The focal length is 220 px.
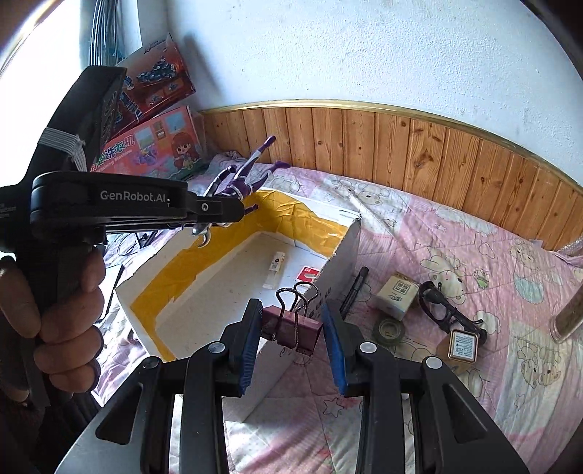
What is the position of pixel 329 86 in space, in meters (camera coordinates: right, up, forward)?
(0.101, 0.427, 0.479)

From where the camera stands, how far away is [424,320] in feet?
0.956

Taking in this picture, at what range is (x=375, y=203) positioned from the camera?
20.74 inches

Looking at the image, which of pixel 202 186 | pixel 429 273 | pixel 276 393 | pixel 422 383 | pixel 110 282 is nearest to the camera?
pixel 422 383

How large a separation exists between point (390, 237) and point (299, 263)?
0.628ft

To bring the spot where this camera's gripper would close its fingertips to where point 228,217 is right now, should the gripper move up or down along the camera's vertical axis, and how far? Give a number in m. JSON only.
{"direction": "up", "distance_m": 0.058}

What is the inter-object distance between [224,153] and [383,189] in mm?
621

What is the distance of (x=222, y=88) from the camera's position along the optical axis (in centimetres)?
64.5

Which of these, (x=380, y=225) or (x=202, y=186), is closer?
(x=380, y=225)

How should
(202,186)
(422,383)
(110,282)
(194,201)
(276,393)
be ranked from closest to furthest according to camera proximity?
1. (422,383)
2. (194,201)
3. (276,393)
4. (110,282)
5. (202,186)

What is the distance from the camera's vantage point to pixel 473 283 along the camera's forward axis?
31.6 cm

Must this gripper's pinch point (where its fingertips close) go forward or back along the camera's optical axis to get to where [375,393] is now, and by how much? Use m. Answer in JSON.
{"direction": "back", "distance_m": 0.074}

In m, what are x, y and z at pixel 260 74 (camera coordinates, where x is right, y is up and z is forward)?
(-0.097, 0.538, 0.545)

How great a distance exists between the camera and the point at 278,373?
0.250 metres

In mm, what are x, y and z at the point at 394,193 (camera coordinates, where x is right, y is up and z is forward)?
(271, 142, 535)

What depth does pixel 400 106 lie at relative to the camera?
0.418 m

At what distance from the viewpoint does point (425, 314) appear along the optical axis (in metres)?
0.299

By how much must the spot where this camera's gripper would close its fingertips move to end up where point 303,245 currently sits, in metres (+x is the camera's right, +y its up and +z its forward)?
(0.021, 0.040, 0.296)

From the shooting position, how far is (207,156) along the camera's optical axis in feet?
2.865

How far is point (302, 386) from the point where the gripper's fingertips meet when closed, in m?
0.189

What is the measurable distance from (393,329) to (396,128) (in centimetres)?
46.1

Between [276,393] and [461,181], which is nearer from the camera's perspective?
[276,393]

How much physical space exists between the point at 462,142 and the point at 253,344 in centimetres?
58.3

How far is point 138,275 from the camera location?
27.4 cm

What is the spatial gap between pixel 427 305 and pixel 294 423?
26.6cm

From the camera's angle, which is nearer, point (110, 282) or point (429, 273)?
point (429, 273)

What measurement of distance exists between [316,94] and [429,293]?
0.557m
